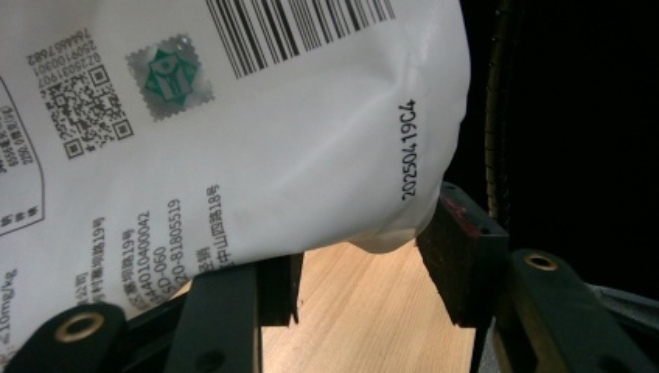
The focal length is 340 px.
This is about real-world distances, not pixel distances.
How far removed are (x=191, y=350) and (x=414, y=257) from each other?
0.907ft

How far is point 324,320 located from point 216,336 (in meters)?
0.204

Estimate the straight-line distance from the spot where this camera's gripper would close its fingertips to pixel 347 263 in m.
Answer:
0.191

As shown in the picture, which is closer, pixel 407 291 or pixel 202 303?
pixel 202 303

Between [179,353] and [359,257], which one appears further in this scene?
[359,257]

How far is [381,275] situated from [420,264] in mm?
39

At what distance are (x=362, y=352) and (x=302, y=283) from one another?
0.075 m

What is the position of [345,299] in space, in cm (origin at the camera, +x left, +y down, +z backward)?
(-1.2, 8.6, -25.9)

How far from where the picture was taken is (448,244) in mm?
81

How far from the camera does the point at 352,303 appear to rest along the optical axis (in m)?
0.255

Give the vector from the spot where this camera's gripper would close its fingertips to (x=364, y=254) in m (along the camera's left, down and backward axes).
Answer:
(-0.022, 0.054, -0.193)

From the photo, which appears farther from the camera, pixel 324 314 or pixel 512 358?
pixel 324 314

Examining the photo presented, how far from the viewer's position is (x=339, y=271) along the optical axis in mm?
286

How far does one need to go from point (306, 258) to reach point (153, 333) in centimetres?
24.1

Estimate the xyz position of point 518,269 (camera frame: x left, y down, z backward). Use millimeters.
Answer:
(-37, 16, -65)

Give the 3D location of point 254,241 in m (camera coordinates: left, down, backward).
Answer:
(0.015, 0.011, -0.065)

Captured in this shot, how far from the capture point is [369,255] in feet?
0.998

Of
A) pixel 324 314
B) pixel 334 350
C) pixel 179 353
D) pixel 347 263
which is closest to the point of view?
pixel 179 353

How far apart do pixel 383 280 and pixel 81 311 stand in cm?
24.3

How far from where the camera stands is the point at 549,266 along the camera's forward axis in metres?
0.068

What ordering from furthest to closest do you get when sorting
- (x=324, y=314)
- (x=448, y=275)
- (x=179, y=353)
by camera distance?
(x=324, y=314) > (x=448, y=275) > (x=179, y=353)

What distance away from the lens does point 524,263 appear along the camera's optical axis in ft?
0.220

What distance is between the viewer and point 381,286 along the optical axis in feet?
0.889

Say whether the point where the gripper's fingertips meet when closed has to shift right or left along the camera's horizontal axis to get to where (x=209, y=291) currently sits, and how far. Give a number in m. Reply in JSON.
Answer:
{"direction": "left", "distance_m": 0.031}

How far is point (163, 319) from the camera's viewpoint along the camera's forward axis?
0.062 m

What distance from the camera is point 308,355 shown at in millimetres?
216

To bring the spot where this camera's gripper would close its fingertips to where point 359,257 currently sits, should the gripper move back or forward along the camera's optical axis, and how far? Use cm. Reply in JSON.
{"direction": "forward", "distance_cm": 18.9}
